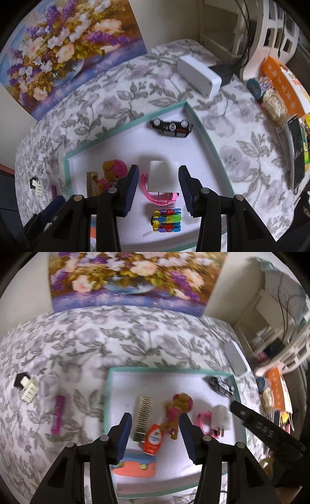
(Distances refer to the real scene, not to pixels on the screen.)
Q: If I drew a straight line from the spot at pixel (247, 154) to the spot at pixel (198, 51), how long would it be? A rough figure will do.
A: 33 centimetres
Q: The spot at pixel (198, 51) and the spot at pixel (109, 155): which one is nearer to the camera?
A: the spot at pixel (109, 155)
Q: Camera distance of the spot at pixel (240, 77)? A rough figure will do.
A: 24 centimetres
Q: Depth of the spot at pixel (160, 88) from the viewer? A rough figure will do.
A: 26 centimetres
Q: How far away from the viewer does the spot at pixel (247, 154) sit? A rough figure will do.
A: 17 centimetres
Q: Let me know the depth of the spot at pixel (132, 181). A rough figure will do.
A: 9 centimetres
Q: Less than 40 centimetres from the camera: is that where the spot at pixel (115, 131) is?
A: yes
